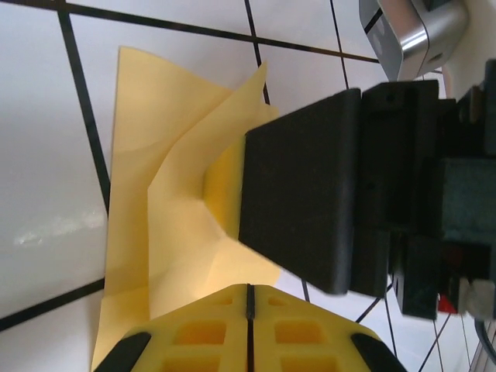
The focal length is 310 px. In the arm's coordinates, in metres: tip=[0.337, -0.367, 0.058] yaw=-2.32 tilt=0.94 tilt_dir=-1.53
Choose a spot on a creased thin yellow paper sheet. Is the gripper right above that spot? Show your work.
Creased thin yellow paper sheet: at (171, 255)
Where the gripper would land: (170, 281)
Offset right in the image ~ -0.001 m
Offset up in the image ~ 0.011 m
Image right, in the arm's axes = (cos(yaw), sin(yaw)) = (cos(-2.32), sin(-2.32)) = (-0.681, -0.732)
Image up, in the arm's axes = (-sin(yaw), cos(yaw)) = (0.732, -0.681)
Move = offset right * image right + offset up * image up = -0.001 * (-0.681, -0.732) + 0.011 * (0.732, -0.681) = (0.009, -0.007) m
New position = tip + move = (0.337, -0.367) + (0.009, -0.007) = (0.346, -0.374) m
Length of the move = sqrt(0.009**2 + (-0.007)**2) = 0.011 m
Lined up (within 0.02 m)? 0.011 < 0.02, so yes
